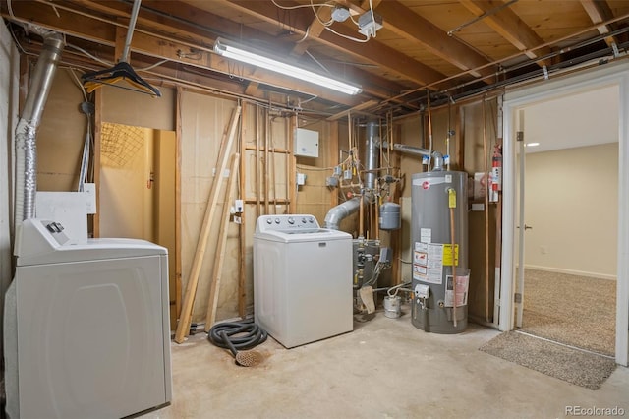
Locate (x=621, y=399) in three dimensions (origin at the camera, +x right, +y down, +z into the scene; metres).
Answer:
(1.99, 1.23, 1.98)

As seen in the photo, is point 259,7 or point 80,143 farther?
point 80,143

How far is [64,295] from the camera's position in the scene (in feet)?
5.44

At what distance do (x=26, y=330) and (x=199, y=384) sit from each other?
1098 mm

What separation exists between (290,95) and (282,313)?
2.51 m

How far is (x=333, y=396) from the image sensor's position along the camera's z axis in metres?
2.04

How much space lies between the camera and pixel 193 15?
2.24 meters

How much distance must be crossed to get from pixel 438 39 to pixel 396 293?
2675 millimetres

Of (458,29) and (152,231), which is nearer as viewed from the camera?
(458,29)

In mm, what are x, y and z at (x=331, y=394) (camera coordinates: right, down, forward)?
(116, 1248, 2064)

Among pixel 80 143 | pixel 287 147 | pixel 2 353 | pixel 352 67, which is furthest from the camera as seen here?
pixel 287 147

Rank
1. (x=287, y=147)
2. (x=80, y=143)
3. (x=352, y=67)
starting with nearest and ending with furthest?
1. (x=80, y=143)
2. (x=352, y=67)
3. (x=287, y=147)

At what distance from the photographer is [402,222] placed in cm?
412

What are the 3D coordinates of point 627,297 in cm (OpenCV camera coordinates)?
(245, 69, 240)

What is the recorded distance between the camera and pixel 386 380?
2.23 meters

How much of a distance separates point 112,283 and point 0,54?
1.62 m

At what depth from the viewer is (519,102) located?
3.01 metres

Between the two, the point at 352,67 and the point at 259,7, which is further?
the point at 352,67

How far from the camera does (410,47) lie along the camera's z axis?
2768 mm

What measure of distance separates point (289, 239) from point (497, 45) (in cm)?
254

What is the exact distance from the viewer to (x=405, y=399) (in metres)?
2.00

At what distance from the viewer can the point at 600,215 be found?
547 cm

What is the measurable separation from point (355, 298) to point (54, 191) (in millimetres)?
3068
